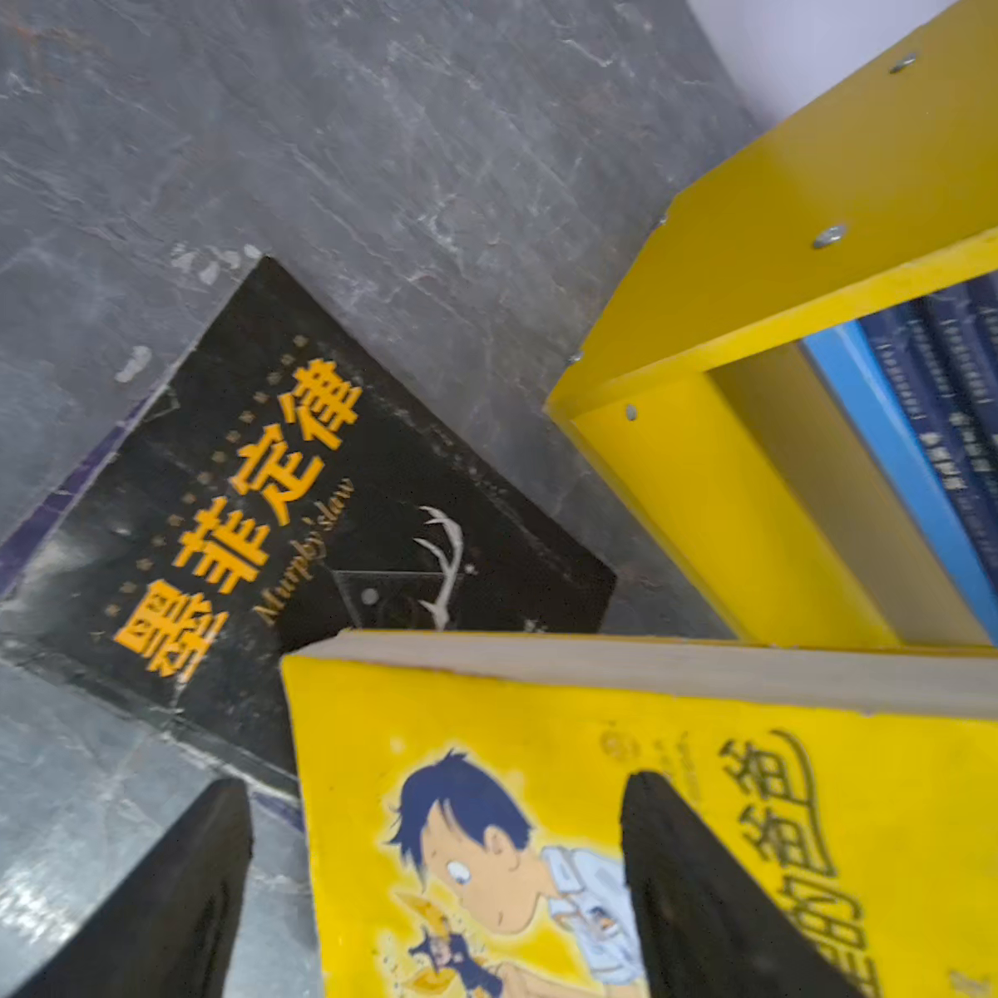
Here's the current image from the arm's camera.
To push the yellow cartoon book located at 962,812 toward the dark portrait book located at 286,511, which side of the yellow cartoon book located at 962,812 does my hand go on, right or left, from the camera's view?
Right
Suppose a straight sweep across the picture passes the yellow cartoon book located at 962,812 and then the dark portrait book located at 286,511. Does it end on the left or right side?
Left
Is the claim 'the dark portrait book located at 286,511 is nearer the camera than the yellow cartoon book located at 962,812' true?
No
